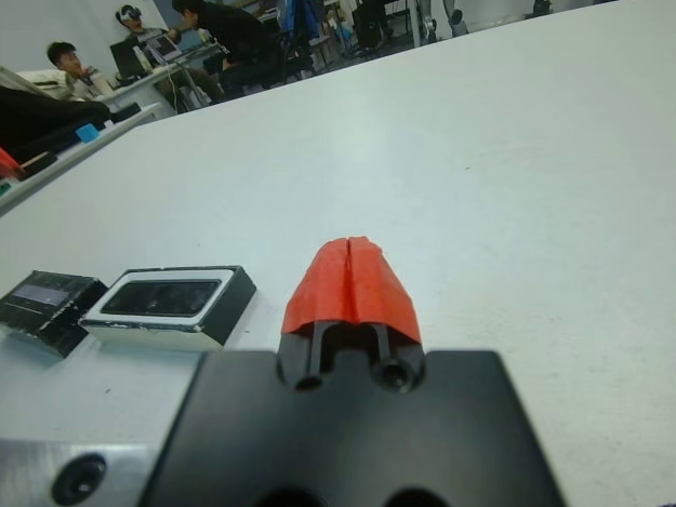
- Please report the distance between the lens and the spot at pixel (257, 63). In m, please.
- 2.199 meters.
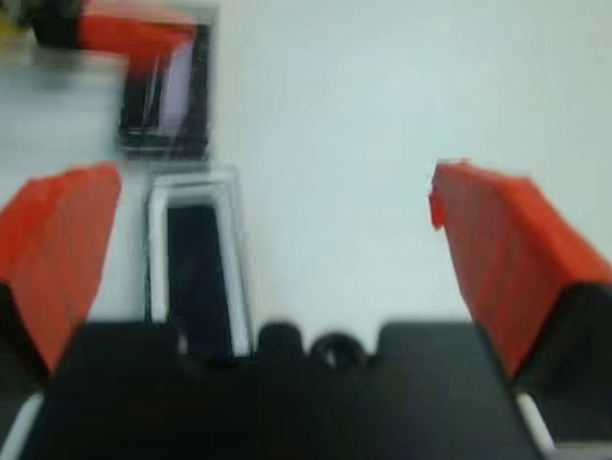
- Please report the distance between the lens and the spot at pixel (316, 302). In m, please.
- 0.234 meters.
